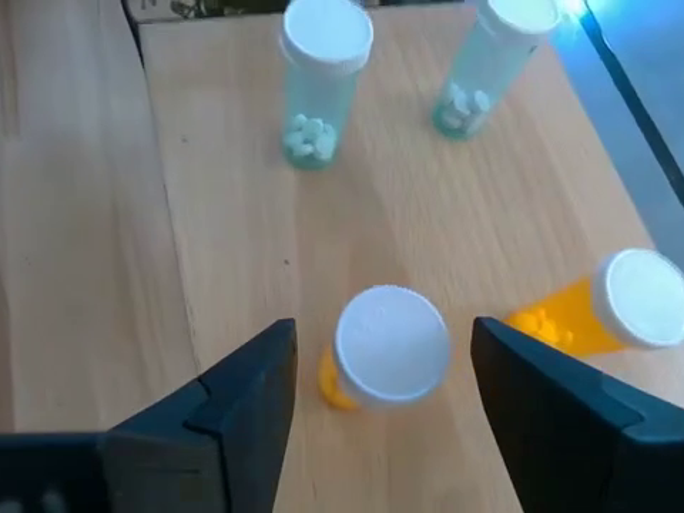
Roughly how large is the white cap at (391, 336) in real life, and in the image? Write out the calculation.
True size: about 2.7 cm
Endpoints: (391, 285), (391, 403)
Size in the image = 403 - 285 = 118 px
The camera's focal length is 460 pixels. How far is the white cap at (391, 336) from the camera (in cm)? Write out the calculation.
Depth = focal length * true size / size in the image = 460 * 2.7 / 118 = 10.5 cm
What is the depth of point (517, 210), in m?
0.19
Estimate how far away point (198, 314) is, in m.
0.16
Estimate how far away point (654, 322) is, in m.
0.12
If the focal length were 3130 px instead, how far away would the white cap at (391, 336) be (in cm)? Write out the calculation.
Depth = focal length * true size / size in the image = 3130 * 2.7 / 118 = 71.6 cm
